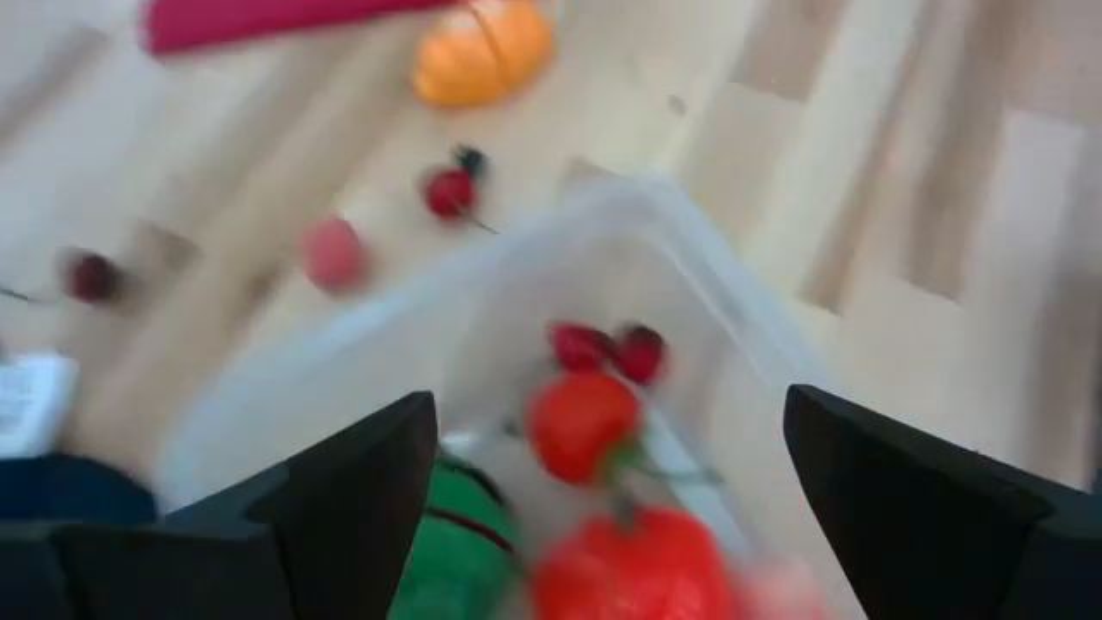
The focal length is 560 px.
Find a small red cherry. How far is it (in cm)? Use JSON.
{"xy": [641, 345], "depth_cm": 20.1}
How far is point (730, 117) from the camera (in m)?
0.264
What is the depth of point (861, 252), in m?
0.236
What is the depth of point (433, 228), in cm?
25.1
